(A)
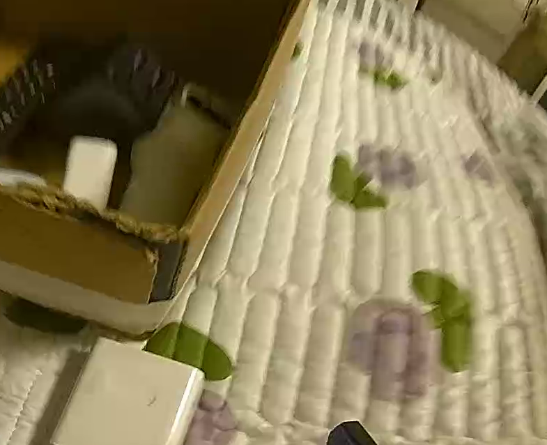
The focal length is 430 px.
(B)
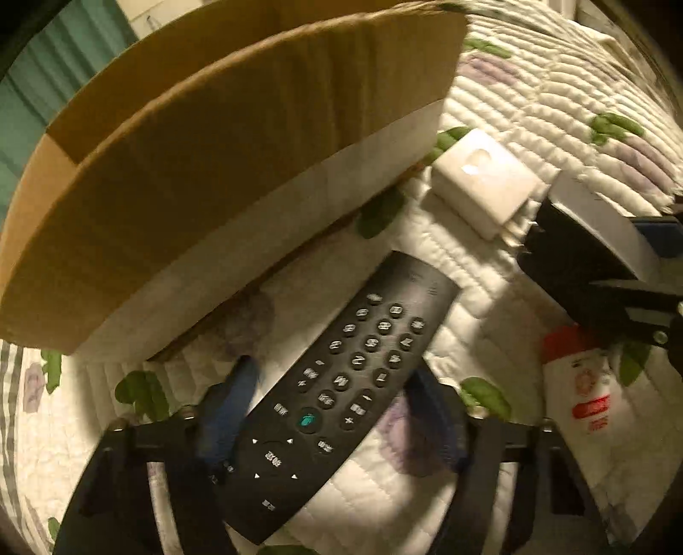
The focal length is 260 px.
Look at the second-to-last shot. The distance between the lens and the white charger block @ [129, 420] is 146 mm.
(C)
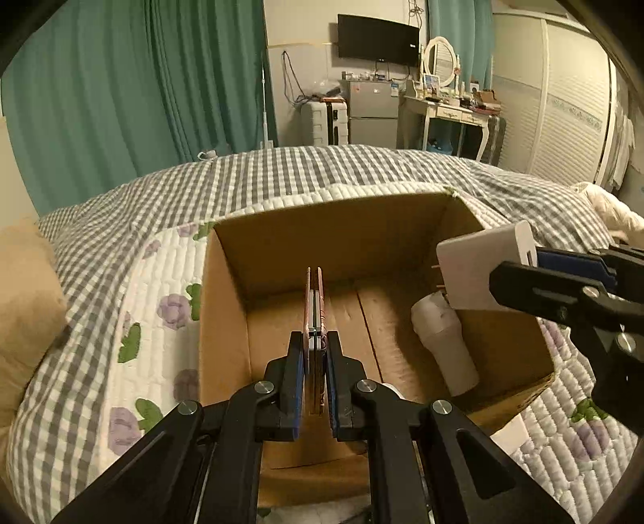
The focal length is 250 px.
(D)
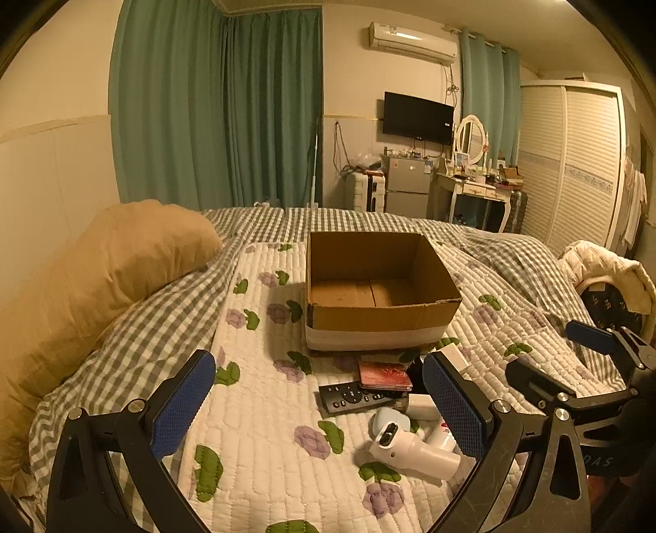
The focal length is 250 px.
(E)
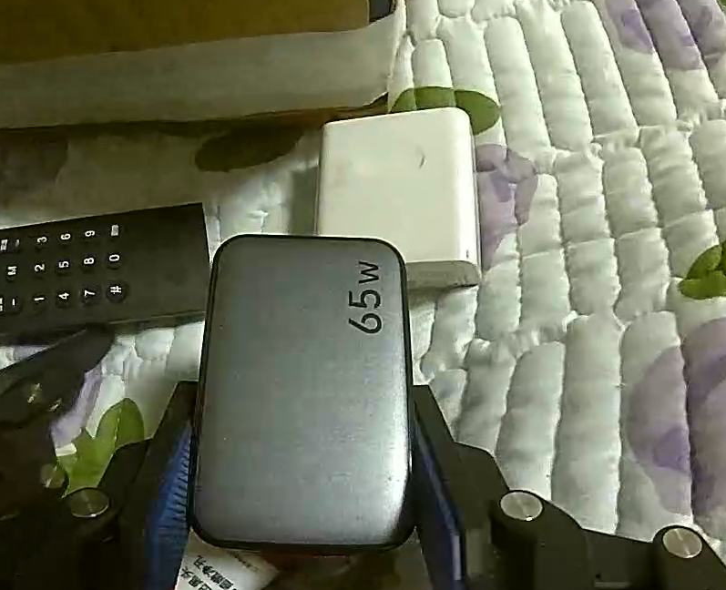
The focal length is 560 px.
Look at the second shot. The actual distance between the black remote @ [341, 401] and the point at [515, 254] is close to 119 mm.
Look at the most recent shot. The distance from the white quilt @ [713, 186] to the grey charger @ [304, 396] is 120 mm.
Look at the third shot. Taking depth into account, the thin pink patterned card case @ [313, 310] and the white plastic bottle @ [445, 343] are 155 mm apart.
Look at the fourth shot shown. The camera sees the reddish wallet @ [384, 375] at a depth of 321 mm.
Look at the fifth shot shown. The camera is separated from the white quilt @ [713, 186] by 130 mm.
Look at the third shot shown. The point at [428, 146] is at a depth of 1754 mm.
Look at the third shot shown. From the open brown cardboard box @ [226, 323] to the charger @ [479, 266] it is 166 mm.
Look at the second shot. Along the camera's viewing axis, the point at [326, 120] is 67 mm out.
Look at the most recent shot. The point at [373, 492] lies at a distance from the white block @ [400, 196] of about 94 mm.
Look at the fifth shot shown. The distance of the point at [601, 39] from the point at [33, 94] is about 202 mm.
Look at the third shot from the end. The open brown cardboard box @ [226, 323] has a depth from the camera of 173 mm.
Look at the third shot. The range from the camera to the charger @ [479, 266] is 99 mm.
